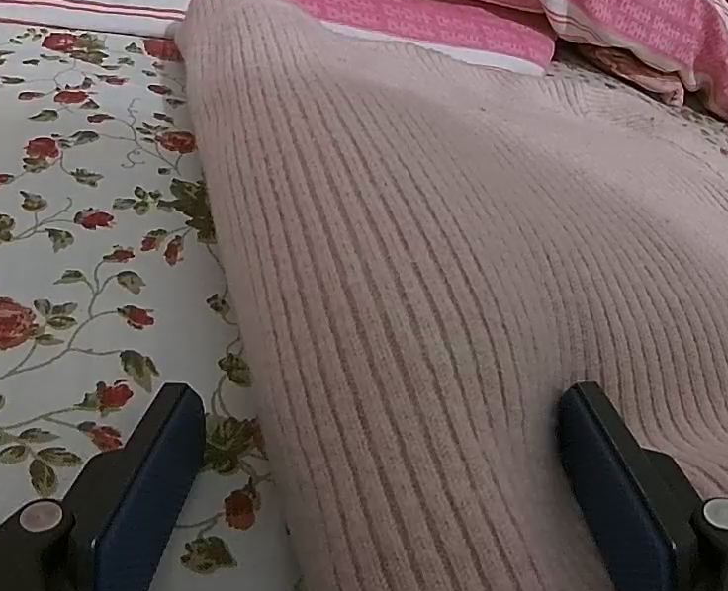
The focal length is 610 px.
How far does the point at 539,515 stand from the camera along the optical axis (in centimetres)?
9.7

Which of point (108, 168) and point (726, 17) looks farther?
point (726, 17)

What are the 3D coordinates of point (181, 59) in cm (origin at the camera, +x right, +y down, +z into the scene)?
(-8.9, -11.2, 26.8)

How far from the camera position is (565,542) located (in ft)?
0.308

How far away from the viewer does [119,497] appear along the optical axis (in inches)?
3.24

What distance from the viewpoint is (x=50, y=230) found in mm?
155

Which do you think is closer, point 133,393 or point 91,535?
point 91,535

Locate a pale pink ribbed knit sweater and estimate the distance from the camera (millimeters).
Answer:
(468, 302), 118 millimeters

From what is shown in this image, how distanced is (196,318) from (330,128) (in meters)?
0.060

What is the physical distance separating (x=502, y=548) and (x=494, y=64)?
1.160 ft

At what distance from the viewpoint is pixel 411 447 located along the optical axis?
0.329 ft

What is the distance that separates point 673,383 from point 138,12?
0.954ft

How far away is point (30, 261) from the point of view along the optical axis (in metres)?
0.143

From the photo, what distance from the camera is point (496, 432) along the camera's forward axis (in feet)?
0.344

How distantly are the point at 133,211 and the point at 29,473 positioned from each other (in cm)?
9.4

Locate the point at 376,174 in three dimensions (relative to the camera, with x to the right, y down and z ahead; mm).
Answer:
(3, -29, 142)

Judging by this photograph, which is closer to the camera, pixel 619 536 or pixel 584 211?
pixel 619 536

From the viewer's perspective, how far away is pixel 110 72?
0.237m
